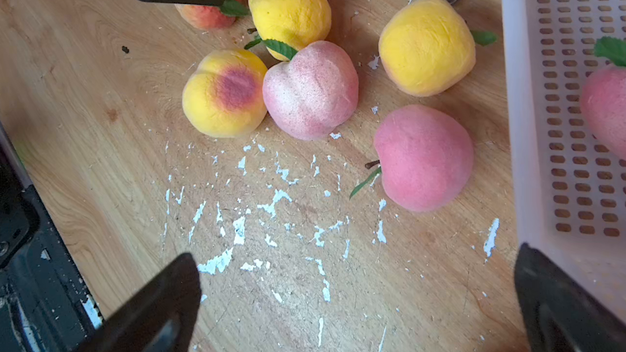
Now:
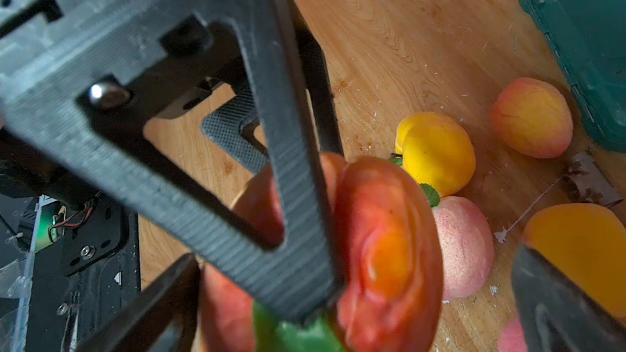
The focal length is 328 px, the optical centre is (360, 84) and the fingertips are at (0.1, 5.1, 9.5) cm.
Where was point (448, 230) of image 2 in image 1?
[301, 72]
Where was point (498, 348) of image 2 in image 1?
[378, 150]
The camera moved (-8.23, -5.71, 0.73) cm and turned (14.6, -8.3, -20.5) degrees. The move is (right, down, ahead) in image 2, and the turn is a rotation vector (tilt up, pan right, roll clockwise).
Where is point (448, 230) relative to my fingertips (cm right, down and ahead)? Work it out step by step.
In image 1: (301, 72)
Lens distortion: small
Without the rotation = (301, 72) rotated by (-14.6, 8.3, 20.5) degrees = (341, 143)
Disparity in x = 341 − 448 = -107 px
Pixels from centre = 341 − 360 = -19 px
Depth = (focal length × move right − pixels from centre × move ahead) / disparity = (328 × (-8.23) − (-19) × 0.73) / (-107) = (-2699.44 − (-13.87)) / (-107) = -2685.57 / (-107) = 25.1 cm
Right of the camera ≈ 6.8 cm
Down from the camera ≈ 10.4 cm
Offset = (right, down, depth) − fingertips = (6.8, 10.4, 25.1) − (0.1, 5.1, 9.5) = (6.7, 5.3, 15.6) cm
Between the fingers? no
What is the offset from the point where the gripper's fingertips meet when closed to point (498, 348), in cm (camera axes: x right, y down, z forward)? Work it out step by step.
In image 1: (378, 150)
Lens distortion: small
Without the rotation = (378, 150) rotated by (-14.6, 8.3, 20.5) degrees = (386, 255)
Disparity in x = 386 − 498 = -112 px
Pixels from centre = 386 − 360 = 26 px
Depth = (focal length × move right − pixels from centre × move ahead) / disparity = (328 × (-8.23) − 26 × 0.73) / (-112) = (-2699.44 − 18.98) / (-112) = -2718.42 / (-112) = 24.3 cm
Right of the camera ≈ 10.3 cm
Down from the camera ≈ 18.3 cm
Offset = (right, down, depth) − fingertips = (10.3, 18.3, 24.3) − (0.1, 5.1, 9.5) = (10.2, 13.2, 14.8) cm
Between the fingers? no
